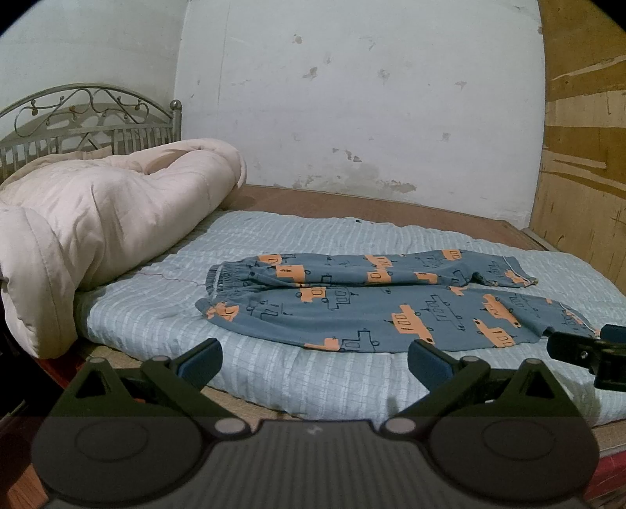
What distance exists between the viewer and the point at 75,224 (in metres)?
0.303

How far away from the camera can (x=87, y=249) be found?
0.326 meters

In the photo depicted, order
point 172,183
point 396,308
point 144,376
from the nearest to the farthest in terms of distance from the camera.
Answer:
point 144,376 < point 396,308 < point 172,183

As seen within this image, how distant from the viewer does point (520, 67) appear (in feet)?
3.326

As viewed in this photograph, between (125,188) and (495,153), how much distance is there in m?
1.640

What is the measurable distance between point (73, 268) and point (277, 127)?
1470 mm

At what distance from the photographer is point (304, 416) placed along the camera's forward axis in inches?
9.87

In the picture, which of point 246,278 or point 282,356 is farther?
point 246,278

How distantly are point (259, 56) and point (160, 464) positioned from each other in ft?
6.129

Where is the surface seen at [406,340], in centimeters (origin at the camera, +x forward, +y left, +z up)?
(31.3, -10.3, -8.0)

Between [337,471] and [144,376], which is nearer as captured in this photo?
[337,471]

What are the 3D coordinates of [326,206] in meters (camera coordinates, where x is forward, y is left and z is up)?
(1.227, -0.047, 0.271)

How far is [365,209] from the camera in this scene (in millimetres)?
1255

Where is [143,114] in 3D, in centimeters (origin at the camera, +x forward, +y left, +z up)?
(130.8, 101.3, 91.2)

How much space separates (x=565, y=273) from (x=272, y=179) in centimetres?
152.7

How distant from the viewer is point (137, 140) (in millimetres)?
1305

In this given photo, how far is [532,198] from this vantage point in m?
1.295

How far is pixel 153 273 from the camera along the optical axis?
455mm

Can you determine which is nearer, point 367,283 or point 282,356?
point 282,356

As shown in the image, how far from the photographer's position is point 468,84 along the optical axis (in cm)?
116.1

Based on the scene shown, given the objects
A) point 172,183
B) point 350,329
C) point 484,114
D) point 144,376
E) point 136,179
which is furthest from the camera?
point 484,114

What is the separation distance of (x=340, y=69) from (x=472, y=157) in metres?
0.858

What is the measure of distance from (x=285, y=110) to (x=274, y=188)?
46.2cm
